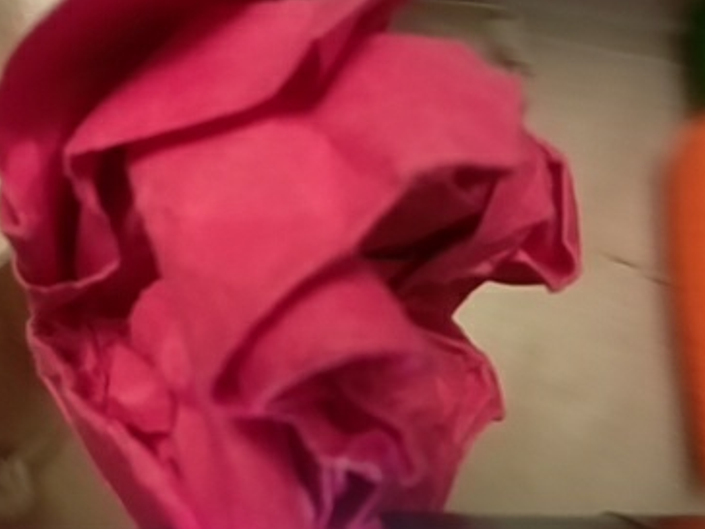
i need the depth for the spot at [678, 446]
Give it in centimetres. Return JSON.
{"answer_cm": 16.8}

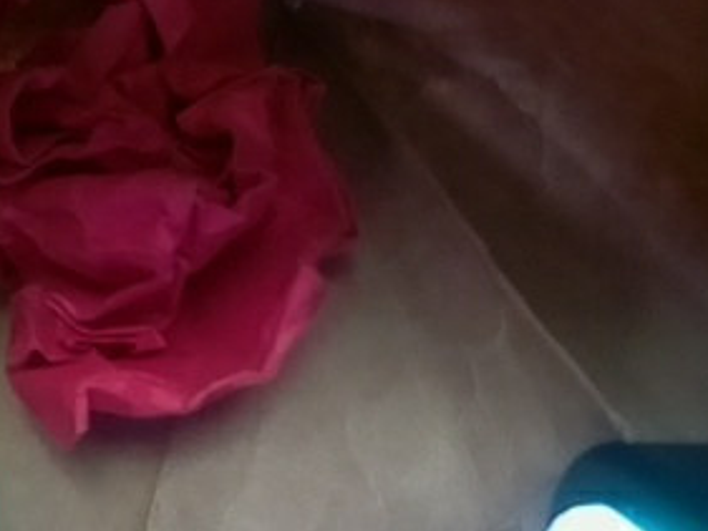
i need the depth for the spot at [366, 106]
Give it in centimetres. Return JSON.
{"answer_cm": 12.5}

